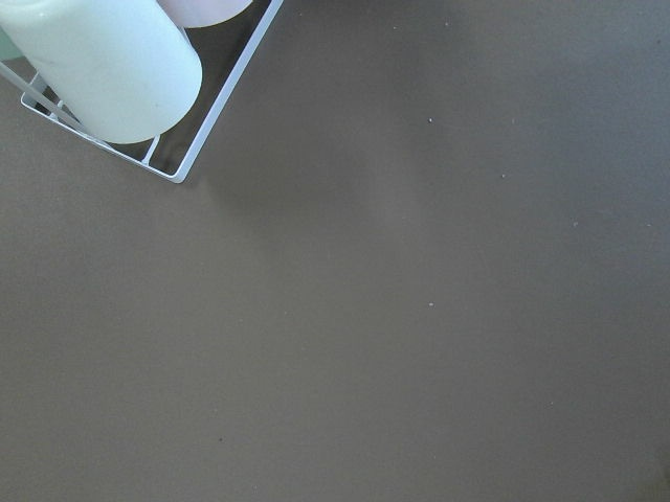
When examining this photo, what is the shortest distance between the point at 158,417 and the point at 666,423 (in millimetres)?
338

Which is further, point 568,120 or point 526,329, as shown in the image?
point 568,120

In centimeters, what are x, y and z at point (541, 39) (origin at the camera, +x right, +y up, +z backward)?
(15.4, 16.1, -36.3)

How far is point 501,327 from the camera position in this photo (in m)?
0.332

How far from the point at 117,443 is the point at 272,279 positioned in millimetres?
150

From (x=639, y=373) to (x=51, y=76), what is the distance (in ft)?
1.263

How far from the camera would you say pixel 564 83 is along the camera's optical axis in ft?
1.172

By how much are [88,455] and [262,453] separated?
117 millimetres

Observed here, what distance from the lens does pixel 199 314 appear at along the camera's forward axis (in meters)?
0.337

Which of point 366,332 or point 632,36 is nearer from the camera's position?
point 366,332

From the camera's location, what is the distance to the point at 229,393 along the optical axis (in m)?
0.329

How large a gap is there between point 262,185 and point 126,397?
17.3 cm

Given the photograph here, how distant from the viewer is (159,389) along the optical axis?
0.330m

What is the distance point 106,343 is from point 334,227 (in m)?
0.177

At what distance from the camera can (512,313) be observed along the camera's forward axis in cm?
33.3

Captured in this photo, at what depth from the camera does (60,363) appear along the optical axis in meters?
0.334

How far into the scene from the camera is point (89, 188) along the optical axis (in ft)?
1.156

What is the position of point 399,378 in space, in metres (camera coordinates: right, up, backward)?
(0.043, -0.084, -0.328)

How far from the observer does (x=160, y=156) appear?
13.80 inches

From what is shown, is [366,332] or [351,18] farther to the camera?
[351,18]

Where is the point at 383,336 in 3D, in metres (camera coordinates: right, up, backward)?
(0.033, -0.056, -0.333)
